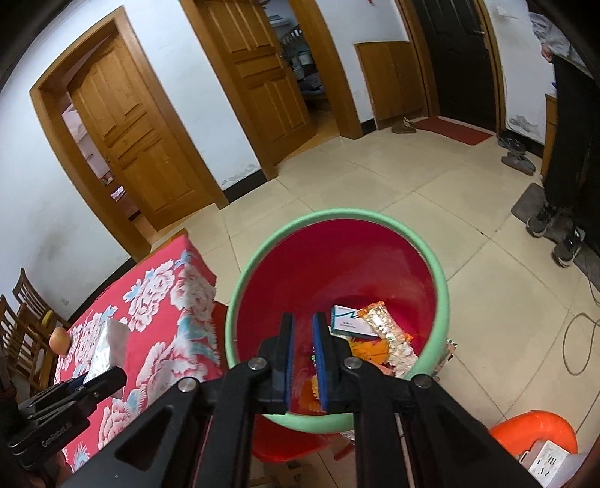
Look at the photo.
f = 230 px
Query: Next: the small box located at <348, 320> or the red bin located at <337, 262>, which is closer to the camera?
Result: red bin
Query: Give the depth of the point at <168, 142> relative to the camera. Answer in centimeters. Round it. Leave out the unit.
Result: 143
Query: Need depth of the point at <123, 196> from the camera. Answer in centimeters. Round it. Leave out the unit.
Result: 221
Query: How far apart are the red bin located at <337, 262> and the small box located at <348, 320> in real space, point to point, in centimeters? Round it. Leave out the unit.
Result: 13
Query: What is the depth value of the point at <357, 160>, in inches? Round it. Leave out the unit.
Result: 61
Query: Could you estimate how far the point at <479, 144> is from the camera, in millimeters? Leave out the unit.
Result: 1222
